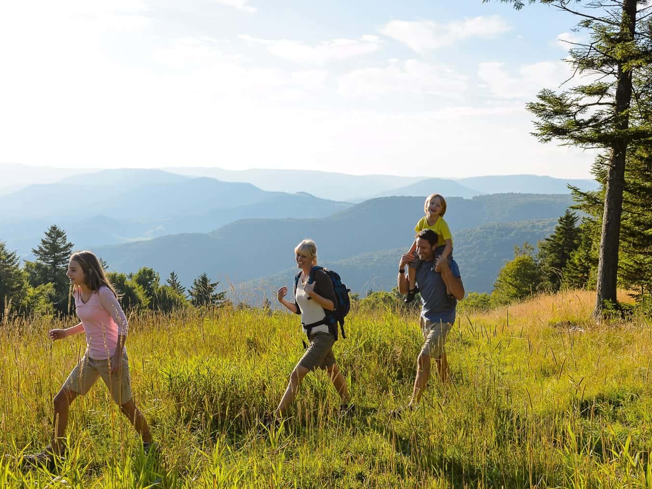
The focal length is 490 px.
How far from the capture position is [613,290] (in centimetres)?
1084

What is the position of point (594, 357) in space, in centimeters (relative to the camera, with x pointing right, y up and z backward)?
(323, -136, -576)

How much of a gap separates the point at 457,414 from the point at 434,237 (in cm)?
159

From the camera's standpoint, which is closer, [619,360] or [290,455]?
[290,455]

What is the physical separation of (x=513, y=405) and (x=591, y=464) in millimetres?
1313

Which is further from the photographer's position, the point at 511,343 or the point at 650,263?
the point at 650,263

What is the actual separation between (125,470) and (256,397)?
195 centimetres

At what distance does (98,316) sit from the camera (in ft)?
12.5

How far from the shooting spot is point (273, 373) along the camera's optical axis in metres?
5.04

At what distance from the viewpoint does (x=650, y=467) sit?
2.46 meters

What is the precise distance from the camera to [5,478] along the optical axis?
276 cm

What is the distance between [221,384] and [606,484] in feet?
10.7

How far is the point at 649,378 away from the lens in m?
4.33

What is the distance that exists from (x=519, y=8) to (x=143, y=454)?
12.1 metres

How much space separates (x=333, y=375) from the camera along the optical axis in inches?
179

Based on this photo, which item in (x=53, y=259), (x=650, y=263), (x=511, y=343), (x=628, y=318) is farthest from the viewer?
(x=53, y=259)

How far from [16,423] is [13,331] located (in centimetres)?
298

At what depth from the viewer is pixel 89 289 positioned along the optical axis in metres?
3.83

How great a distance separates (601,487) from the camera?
8.19 feet

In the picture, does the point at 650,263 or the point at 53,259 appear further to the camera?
the point at 53,259

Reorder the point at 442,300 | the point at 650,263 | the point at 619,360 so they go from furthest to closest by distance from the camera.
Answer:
1. the point at 650,263
2. the point at 619,360
3. the point at 442,300

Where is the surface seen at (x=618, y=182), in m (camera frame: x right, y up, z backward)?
(6.48, 1.36, -10.57)

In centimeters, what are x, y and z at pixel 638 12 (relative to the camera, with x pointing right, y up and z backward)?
(695, 517, -1061)
